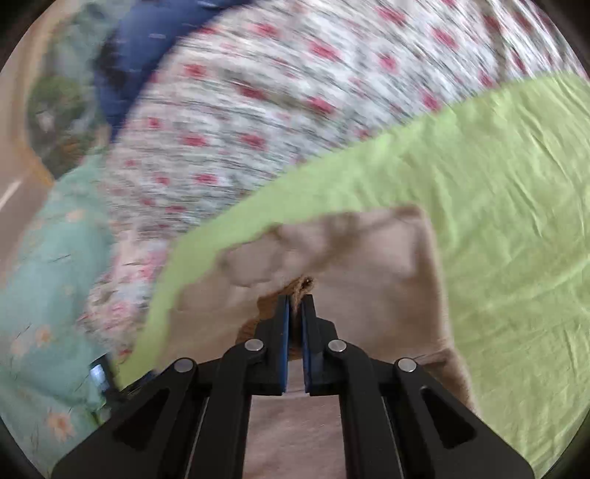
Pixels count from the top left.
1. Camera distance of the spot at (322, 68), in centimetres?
28.2 cm.
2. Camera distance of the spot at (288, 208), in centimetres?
38.9 cm.
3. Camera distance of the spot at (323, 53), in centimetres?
26.5 cm.
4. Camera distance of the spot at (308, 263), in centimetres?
30.5 cm.
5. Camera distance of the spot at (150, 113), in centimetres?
34.5 cm.
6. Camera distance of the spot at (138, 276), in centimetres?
54.4 cm.
